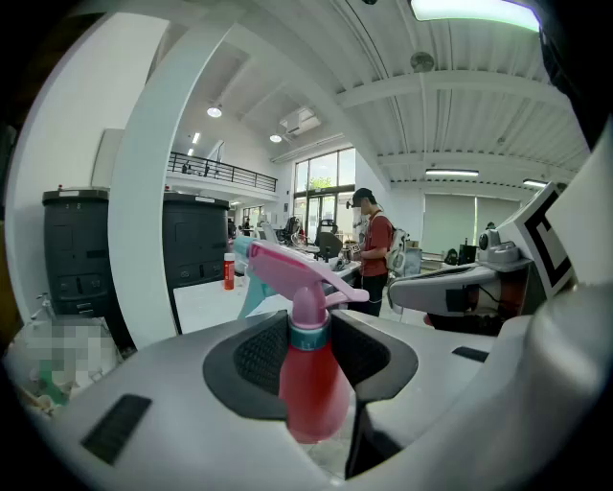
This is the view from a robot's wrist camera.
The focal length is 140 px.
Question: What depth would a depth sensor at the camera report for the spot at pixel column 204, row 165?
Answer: approximately 4.78 metres

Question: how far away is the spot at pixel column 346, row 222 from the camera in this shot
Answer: approximately 5.70 metres

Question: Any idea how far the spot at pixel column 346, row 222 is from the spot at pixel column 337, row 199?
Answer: approximately 1.04 metres

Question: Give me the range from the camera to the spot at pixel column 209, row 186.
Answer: approximately 4.89 metres

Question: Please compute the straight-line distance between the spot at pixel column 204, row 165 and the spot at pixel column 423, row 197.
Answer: approximately 8.22 metres

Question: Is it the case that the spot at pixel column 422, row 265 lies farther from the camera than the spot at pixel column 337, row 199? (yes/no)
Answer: no

